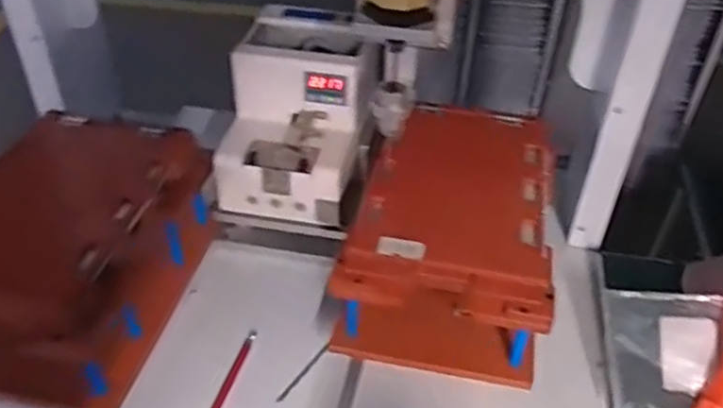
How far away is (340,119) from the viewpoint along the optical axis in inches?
27.06

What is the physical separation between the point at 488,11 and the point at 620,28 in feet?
2.377

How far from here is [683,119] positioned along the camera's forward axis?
1.476m

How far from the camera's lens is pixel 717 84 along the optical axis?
4.626 feet

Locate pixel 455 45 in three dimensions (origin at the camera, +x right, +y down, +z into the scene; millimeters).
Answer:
(202, -340, 1453)

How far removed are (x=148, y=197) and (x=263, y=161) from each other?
0.370 feet

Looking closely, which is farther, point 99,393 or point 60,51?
point 60,51

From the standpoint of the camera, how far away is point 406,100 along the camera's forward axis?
594 mm

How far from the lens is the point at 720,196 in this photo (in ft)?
4.573

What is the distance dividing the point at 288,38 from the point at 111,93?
390 millimetres

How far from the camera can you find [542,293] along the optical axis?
556 millimetres

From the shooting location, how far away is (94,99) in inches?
38.23

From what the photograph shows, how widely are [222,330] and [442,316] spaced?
22.8cm

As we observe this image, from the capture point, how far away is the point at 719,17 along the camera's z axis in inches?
52.69

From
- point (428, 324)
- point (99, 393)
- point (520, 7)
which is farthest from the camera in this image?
point (520, 7)

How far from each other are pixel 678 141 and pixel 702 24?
260 millimetres

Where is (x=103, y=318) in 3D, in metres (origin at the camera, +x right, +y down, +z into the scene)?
(-0.207, 0.092, 0.540)

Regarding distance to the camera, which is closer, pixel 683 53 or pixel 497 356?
pixel 497 356

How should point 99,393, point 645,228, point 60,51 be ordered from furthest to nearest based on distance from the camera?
point 645,228 > point 60,51 > point 99,393

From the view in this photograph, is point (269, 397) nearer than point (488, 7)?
Yes

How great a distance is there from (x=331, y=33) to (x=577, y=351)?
415 mm

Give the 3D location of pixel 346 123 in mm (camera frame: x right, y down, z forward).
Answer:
(-15, -82, 687)

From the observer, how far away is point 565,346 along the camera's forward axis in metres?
0.694
